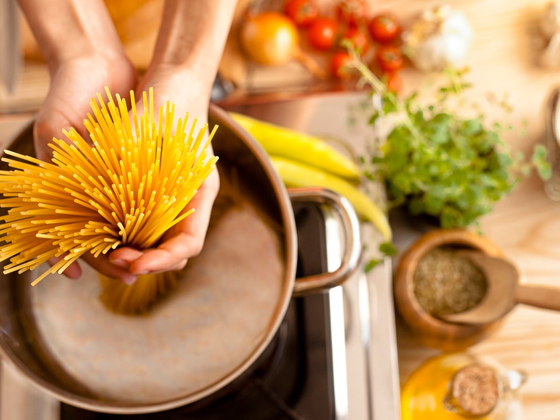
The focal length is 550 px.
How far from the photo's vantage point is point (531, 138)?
702mm

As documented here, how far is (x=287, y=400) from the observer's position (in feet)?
1.81

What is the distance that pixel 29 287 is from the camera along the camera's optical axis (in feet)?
1.55

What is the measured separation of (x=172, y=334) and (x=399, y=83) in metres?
0.44

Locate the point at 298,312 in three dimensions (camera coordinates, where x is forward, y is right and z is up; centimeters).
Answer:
(57, 2, -11)

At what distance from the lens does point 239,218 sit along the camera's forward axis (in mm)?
484

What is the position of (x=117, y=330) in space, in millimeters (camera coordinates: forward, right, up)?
(467, -138, -103)

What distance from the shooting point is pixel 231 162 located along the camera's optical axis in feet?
1.52

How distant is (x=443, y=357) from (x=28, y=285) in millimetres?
417

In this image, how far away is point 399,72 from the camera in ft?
2.42

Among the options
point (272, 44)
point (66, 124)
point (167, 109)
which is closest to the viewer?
point (167, 109)

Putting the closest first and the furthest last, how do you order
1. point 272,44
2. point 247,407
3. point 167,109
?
point 167,109 < point 247,407 < point 272,44

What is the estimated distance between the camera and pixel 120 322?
0.47m

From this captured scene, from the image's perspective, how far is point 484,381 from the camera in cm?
54

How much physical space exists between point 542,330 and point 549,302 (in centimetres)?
17

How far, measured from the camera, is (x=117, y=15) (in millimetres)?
693

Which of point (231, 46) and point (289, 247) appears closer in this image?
point (289, 247)

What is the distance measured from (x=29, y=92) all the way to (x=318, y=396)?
1.75 ft

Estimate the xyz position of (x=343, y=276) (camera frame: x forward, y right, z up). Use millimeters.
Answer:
(438, 51, -53)

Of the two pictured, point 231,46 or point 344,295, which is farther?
point 231,46

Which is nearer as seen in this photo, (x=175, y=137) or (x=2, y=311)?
(x=175, y=137)

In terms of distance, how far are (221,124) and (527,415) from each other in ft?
1.64

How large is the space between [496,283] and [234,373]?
313 millimetres
